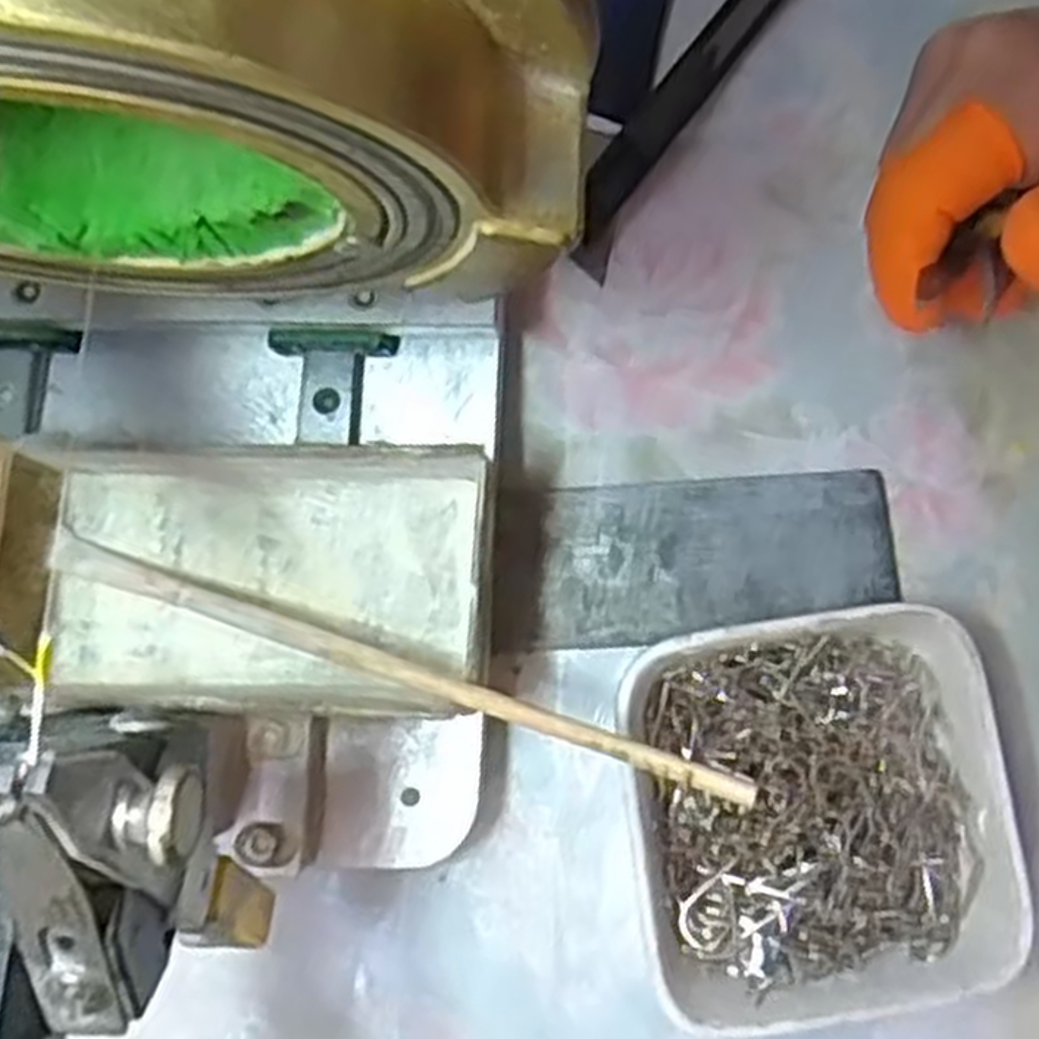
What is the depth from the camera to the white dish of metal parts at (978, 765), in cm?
25.7
